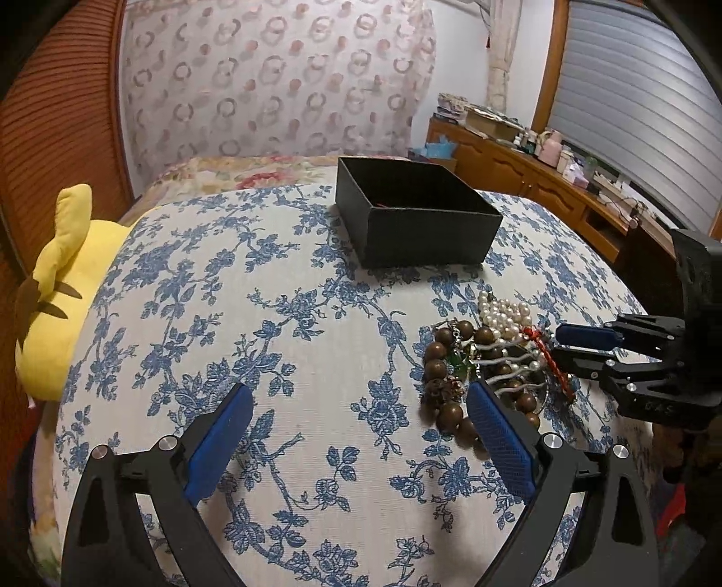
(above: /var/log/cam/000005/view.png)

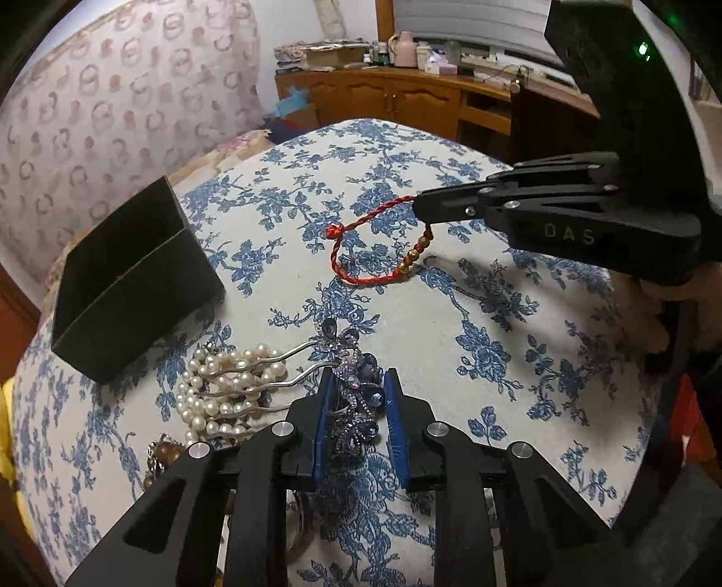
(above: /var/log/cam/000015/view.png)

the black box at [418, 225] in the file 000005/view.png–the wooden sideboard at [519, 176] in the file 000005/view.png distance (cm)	157.2
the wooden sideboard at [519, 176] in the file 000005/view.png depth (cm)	130.3
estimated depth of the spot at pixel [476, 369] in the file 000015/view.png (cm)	13.4
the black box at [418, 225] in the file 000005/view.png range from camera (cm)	20.6
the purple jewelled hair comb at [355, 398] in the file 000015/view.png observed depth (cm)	12.1
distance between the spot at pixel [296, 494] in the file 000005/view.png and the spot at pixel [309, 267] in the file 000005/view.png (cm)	16.9
